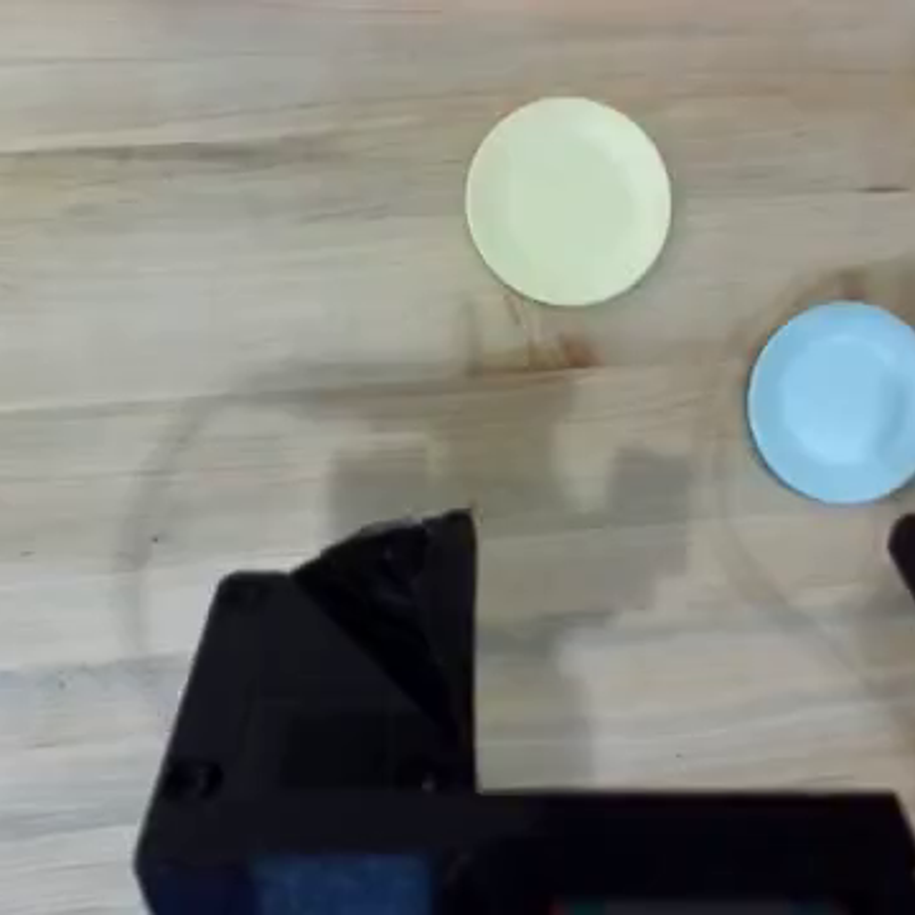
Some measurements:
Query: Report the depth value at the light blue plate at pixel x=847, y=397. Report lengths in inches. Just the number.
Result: 20.9
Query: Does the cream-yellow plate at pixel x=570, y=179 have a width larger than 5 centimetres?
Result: yep
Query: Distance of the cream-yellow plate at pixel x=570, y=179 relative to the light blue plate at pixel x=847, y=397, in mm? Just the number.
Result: 201
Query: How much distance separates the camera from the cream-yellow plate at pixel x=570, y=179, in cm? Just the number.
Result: 51.4
